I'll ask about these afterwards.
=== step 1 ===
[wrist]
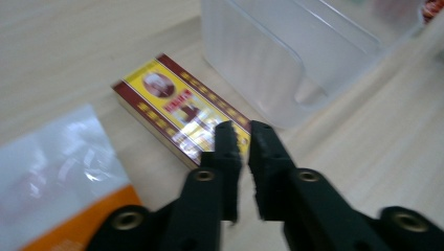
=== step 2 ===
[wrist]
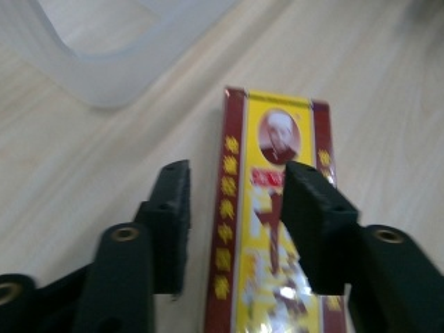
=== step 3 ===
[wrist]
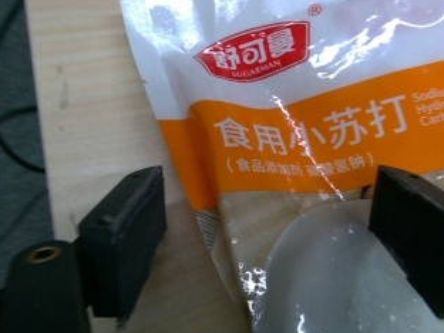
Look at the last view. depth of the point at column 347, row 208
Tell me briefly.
Maybe 98 millimetres.
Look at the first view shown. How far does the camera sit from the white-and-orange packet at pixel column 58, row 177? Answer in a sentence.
Its depth is about 137 millimetres.
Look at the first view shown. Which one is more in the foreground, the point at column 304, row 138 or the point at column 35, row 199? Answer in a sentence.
Pretty sure it's the point at column 35, row 199.
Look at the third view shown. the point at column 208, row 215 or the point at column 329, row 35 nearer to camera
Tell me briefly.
Going with the point at column 208, row 215.
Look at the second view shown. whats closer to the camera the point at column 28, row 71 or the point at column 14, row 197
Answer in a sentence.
The point at column 14, row 197 is closer.
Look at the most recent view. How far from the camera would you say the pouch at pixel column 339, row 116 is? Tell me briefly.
Maybe 111 millimetres.
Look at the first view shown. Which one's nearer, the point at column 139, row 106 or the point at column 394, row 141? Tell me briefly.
The point at column 139, row 106.
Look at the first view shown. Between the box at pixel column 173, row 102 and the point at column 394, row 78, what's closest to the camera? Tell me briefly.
Looks like the box at pixel column 173, row 102.
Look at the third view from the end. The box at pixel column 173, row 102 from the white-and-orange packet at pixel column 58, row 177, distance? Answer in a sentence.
It comes to 97 millimetres.
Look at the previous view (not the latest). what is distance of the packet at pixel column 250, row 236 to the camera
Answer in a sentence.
It's roughly 131 millimetres from the lens.
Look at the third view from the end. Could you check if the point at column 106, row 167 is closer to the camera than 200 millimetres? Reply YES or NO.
YES
